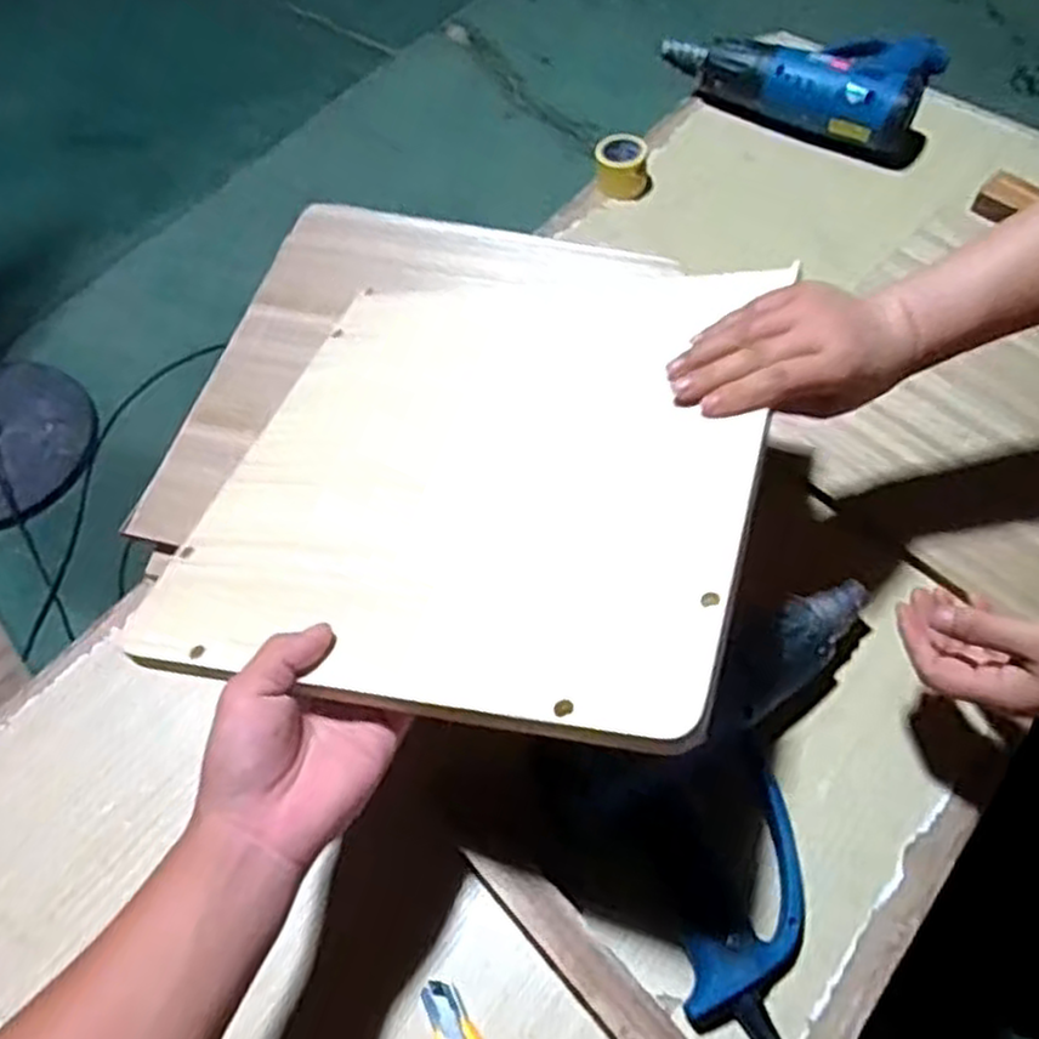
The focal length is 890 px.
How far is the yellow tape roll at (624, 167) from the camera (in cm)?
89.3
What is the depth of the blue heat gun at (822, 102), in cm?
94.5
